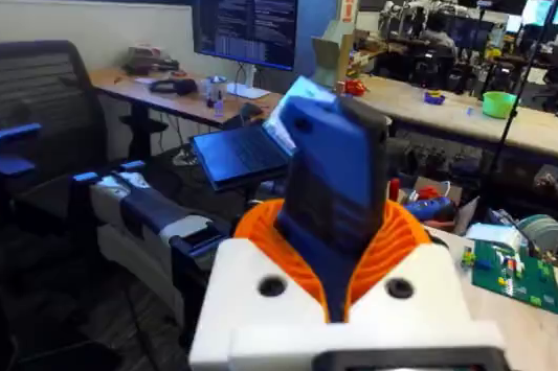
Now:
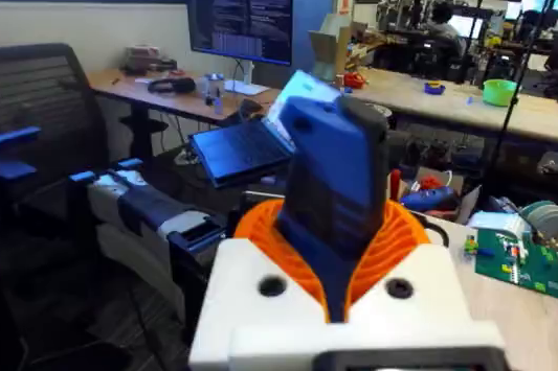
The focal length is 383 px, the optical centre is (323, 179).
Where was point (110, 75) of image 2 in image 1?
[112, 74]
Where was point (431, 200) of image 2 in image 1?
[429, 209]
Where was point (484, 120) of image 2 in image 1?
[482, 131]
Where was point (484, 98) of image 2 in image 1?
[483, 110]
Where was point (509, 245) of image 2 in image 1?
[505, 257]
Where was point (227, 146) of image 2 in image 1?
[227, 149]
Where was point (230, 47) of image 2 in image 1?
[233, 50]
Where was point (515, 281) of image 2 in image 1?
[511, 294]
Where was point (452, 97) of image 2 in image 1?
[452, 107]
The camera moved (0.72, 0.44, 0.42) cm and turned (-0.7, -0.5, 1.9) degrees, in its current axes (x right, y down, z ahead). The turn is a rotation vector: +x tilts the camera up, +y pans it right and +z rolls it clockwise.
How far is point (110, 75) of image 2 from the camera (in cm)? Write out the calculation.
In image 1: (112, 74)
Lens distortion: small
With the camera's turn undone = (112, 74) rotated by (0.7, 0.5, -1.9) degrees = (112, 76)
Disparity in x = 112 − 110 = 2 px, too small to triangulate
Depth by eye ≈ 205.8 cm
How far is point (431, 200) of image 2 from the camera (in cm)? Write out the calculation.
In image 1: (429, 209)
Lens distortion: small
With the camera's turn undone = (429, 209) rotated by (0.7, 0.5, -1.9) degrees = (433, 201)
Disparity in x = 433 − 431 = 2 px, too small to triangulate
Depth by eye ≈ 103.1 cm
